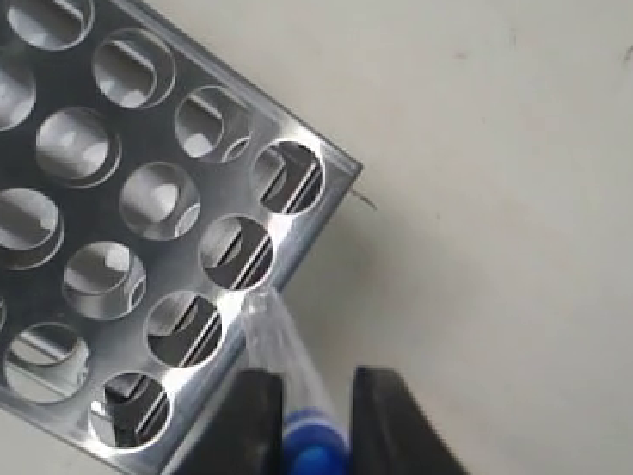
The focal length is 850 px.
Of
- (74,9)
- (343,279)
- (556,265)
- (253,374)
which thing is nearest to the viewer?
(253,374)

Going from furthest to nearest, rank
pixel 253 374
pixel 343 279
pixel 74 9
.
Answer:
pixel 343 279
pixel 74 9
pixel 253 374

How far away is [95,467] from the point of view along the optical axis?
321 mm

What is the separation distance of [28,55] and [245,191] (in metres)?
0.07

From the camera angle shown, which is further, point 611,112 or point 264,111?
point 611,112

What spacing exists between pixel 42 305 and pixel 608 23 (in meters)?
0.27

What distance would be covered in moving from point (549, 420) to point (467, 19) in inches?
7.06

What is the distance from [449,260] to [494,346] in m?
0.04

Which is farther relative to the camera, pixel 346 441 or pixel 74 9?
pixel 74 9

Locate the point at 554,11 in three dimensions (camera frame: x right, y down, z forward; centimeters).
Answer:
(10.2, -9.7, 36.2)

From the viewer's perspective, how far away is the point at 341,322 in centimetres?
34.6

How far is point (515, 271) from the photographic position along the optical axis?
0.37m

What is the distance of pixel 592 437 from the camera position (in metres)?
0.39

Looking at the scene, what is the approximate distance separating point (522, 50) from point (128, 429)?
0.23 meters

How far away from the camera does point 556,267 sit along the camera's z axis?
0.37 meters

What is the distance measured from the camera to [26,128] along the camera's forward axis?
0.22m

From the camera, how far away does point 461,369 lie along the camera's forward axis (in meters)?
0.36

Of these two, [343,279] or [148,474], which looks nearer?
[148,474]

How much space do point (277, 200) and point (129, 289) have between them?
0.05 meters

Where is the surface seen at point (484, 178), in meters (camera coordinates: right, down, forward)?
(0.071, -0.025, 0.359)

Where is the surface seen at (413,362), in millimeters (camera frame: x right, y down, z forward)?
(41, 52, 358)

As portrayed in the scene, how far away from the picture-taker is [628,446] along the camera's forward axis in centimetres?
39.5

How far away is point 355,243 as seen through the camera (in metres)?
0.34
